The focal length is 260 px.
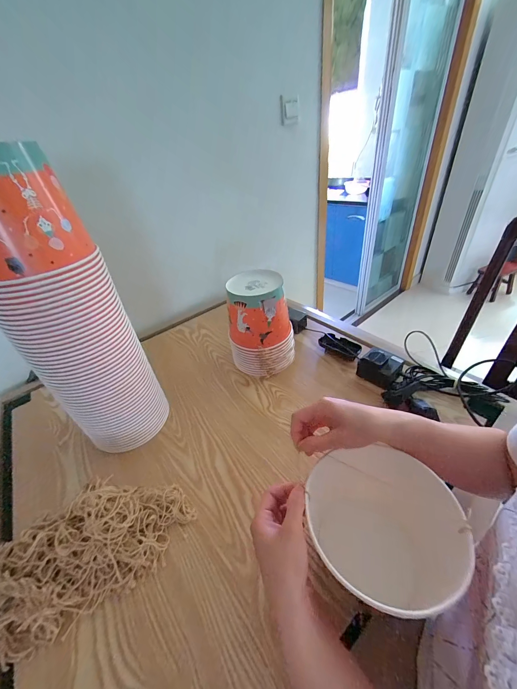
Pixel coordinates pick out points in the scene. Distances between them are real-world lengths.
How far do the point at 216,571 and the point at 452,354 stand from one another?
3.838ft

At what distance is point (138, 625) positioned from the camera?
331mm

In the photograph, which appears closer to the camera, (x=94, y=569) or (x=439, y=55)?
(x=94, y=569)

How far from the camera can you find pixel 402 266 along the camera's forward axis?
2289 millimetres

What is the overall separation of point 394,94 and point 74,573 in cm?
232.6

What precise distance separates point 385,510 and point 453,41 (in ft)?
8.855

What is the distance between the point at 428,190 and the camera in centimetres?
218.8

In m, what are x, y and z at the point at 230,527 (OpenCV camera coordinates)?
(-0.042, 0.281, 0.406)

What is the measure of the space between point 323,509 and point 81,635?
1.140 ft

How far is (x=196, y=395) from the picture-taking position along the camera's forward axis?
0.639m

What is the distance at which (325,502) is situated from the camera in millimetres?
423

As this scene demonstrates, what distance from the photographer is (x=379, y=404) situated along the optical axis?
539 mm

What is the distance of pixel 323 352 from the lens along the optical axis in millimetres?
704

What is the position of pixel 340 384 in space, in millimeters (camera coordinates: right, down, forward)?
(188, 93, 610)

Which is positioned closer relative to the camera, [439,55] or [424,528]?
[424,528]

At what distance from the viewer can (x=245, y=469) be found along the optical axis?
18.71 inches

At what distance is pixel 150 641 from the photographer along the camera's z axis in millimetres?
319

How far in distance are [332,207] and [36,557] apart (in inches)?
92.03

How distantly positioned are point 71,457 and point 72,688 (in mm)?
325

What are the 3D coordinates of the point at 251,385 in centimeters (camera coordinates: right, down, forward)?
(-1.8, 10.0, 63.7)

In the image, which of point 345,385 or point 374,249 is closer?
point 345,385

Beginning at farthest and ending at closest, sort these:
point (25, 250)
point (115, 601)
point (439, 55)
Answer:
1. point (439, 55)
2. point (115, 601)
3. point (25, 250)

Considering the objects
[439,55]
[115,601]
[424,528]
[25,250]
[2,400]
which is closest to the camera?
[25,250]
